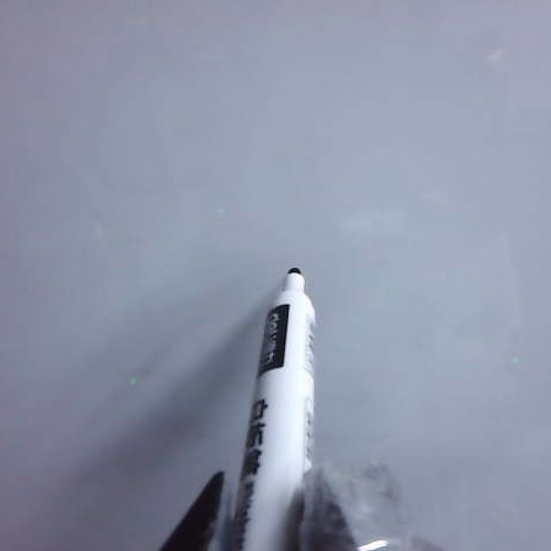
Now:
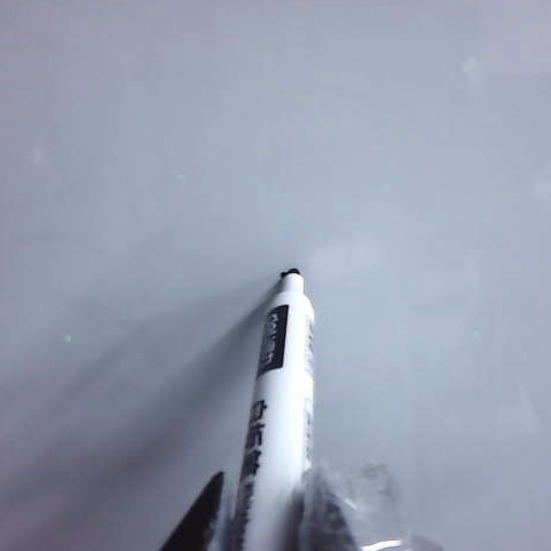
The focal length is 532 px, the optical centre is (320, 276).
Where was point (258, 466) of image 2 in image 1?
on the gripper
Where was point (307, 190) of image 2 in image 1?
[343, 334]
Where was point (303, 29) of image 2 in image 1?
[332, 219]
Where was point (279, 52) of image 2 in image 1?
[315, 235]
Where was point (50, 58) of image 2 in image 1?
[141, 245]
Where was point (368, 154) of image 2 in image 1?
[390, 306]
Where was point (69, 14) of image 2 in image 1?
[154, 214]
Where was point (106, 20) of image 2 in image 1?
[182, 217]
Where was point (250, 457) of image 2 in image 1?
on the gripper
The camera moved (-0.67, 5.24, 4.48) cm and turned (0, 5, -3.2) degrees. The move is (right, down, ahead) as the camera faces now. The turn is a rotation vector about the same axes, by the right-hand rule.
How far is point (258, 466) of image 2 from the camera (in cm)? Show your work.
Same point in image 1: it moves with the camera, so can't triangulate
Estimated depth ≈ 10.5 cm
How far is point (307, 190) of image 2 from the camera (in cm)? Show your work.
Same point in image 1: (343, 334)
Lens distortion: small
Without the rotation = (343, 334) rotated by (0, -5, 3.2) degrees = (293, 334)
Parallax in y = 334 - 190 = 144 px
Pixels from centre = 334 - 276 = 58 px
Depth = (focal length × move down - pixels from centre × move ahead) / parallax = (532 × 5.24 - 58 × 4.48) / 144 = (2787.68 - 259.84) / 144 = 2527.84 / 144 = 17.6 cm
